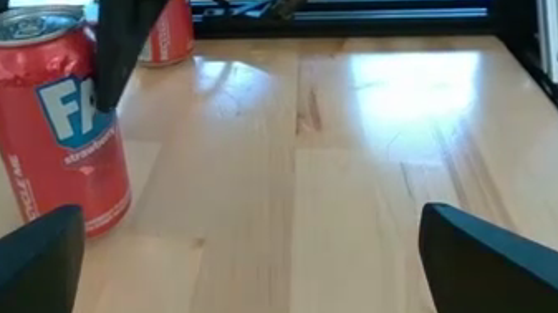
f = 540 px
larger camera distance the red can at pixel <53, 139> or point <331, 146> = point <331, 146>
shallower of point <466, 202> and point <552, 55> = point <466, 202>
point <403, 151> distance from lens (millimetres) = 377
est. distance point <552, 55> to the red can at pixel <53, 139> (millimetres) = 395
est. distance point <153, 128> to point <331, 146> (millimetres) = 135
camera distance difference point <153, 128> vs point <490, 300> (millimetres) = 315
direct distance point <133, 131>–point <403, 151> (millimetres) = 195
